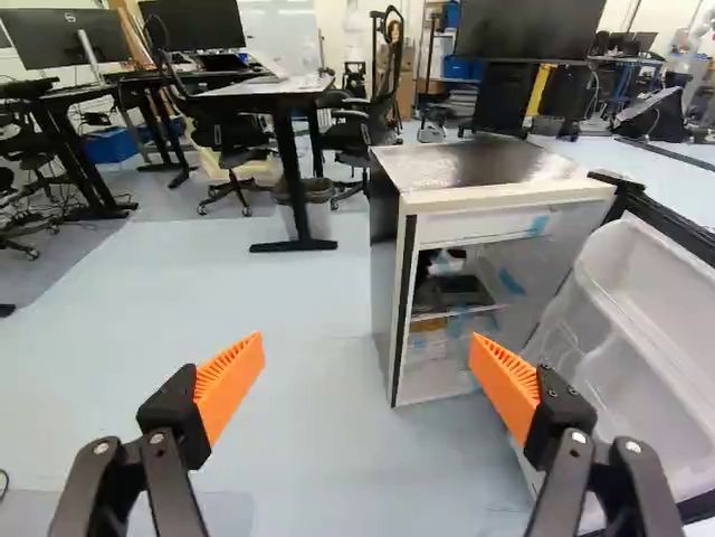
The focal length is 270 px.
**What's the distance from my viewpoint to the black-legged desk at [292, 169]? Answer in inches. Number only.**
51

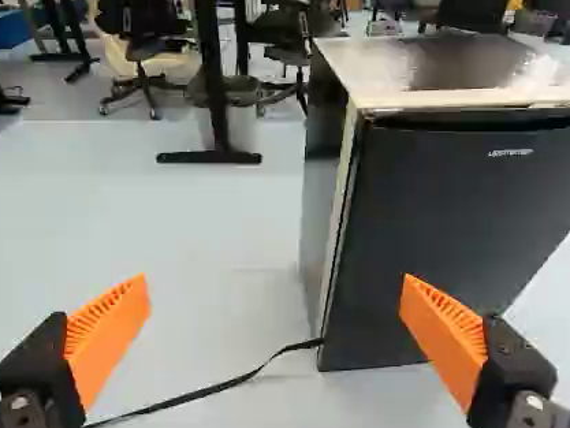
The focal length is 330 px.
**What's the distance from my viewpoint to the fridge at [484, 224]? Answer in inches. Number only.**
24

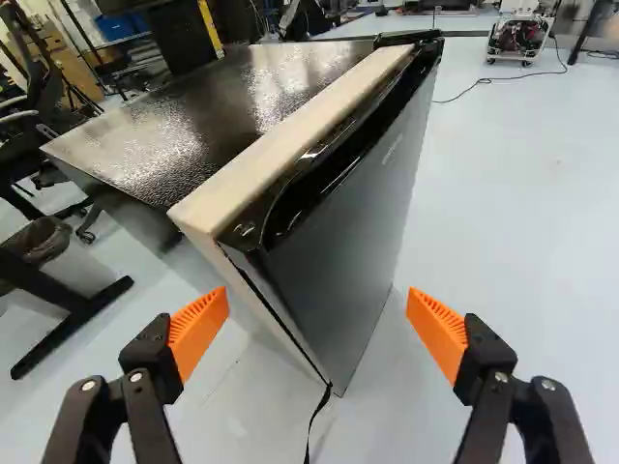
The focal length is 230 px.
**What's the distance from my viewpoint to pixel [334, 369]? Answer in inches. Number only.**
19

